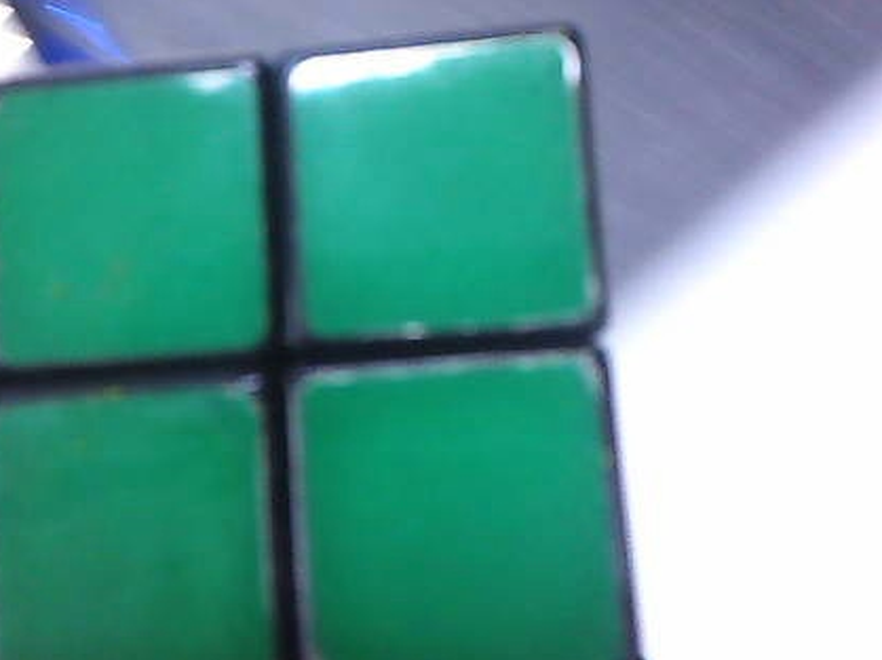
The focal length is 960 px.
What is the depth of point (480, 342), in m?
0.057
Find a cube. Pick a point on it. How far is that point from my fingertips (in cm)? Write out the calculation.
Where the fingertips would meet: at (279, 602), depth ≈ 9.6 cm
Cube: at (456, 505), depth ≈ 5.5 cm
Forward = object depth − fingertip depth = 5.5 − 9.6 = -4.1 cm
Right of the fingertips ≈ 1.4 cm
Down from the fingertips ≈ -2.1 cm
Straight-line distance = √(forward² + right² + down²) = √((-4.1)² + 1.4² + (-2.1)²) = 4.8 cm
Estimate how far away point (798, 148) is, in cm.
26.4
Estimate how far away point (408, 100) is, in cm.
5.9
